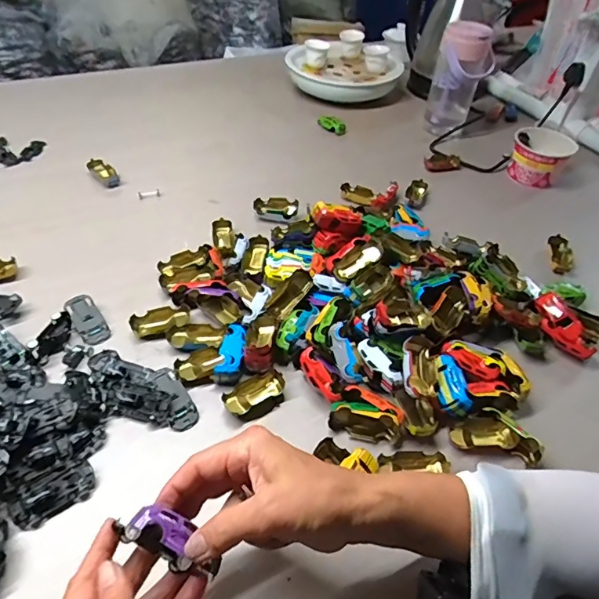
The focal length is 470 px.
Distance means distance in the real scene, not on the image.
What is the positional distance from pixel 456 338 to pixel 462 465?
0.141 metres

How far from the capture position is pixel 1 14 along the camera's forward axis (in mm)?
1817

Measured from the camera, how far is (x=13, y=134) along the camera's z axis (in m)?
0.818

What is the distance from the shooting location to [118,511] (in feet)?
1.296

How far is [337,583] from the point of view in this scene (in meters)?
0.362

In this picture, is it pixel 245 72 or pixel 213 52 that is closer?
pixel 245 72

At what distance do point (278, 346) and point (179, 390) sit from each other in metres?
0.110

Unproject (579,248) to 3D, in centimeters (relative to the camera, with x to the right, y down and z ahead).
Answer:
(40.2, -7.4, 66.9)

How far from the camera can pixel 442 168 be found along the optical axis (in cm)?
80.1

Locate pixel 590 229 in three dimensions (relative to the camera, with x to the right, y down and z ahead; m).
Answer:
(0.420, -0.101, 0.673)

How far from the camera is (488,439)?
1.514ft

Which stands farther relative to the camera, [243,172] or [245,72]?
[245,72]

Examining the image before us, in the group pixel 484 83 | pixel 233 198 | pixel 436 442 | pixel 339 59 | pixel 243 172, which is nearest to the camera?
pixel 436 442

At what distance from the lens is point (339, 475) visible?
0.301 m

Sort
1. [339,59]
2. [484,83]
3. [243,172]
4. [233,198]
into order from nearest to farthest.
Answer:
[233,198], [243,172], [484,83], [339,59]

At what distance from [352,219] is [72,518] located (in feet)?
1.433

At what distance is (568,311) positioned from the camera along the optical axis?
1.663 feet

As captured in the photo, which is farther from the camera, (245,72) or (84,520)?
(245,72)

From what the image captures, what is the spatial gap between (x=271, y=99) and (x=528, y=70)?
564 millimetres

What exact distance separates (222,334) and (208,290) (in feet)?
0.188

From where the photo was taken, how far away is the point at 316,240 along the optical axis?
1.978 feet

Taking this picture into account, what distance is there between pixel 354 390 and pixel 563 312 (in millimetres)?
252

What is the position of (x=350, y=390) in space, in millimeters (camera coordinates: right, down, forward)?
(49, 89, 455)
